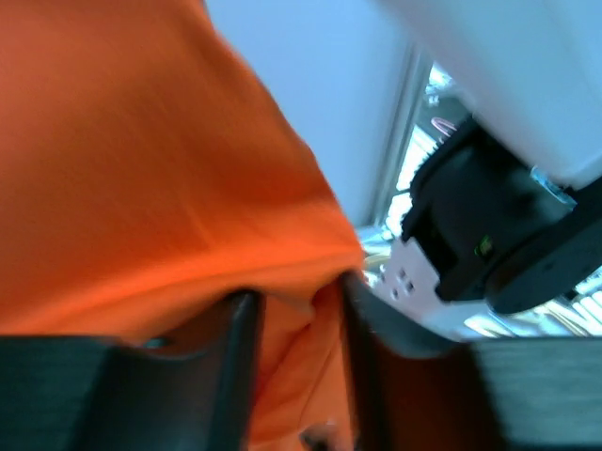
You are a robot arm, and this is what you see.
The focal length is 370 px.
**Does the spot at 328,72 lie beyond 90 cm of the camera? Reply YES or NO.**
NO

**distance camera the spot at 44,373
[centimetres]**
Somewhere near 3.3 cm.

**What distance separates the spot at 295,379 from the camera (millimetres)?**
147 mm or so.

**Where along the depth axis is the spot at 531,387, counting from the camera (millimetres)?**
33 mm from the camera.

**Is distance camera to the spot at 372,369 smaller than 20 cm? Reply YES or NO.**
YES

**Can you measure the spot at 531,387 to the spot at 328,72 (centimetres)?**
Just about 49.8 cm.

